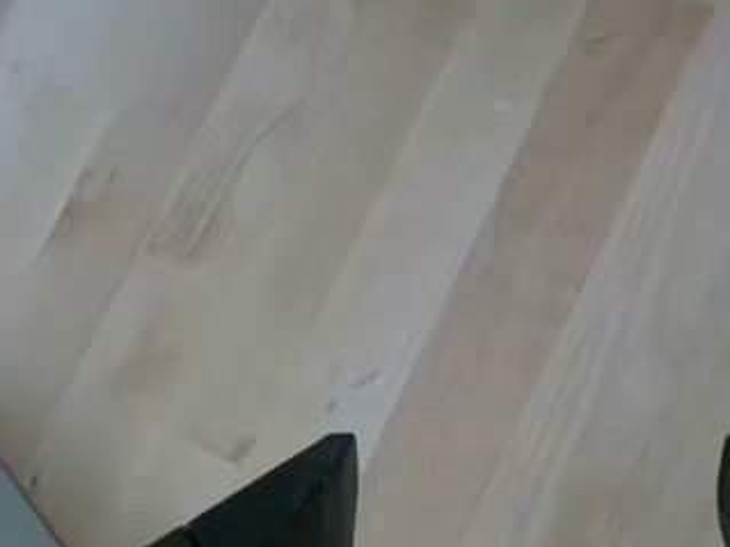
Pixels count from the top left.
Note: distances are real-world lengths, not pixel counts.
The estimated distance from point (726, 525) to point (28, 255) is 34.1 cm.
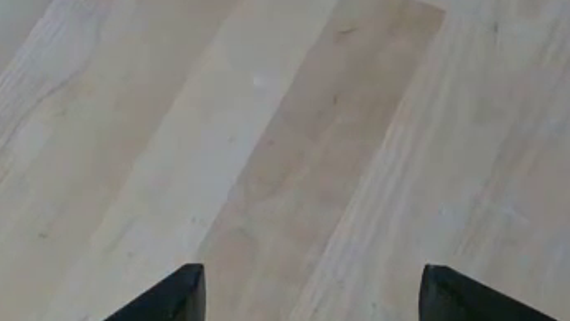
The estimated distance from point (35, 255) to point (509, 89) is 21.8 cm.
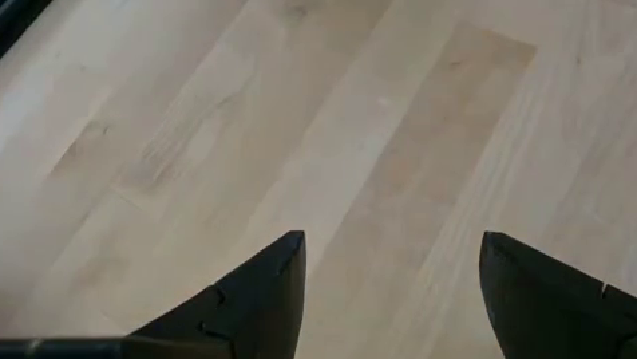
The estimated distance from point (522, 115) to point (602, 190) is 5.4 cm.
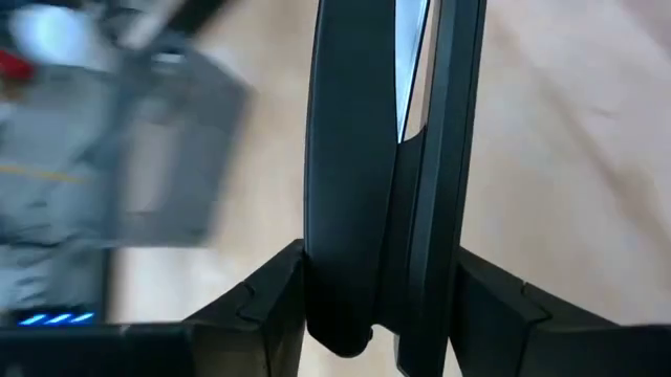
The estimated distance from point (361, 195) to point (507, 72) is 16.6 cm.
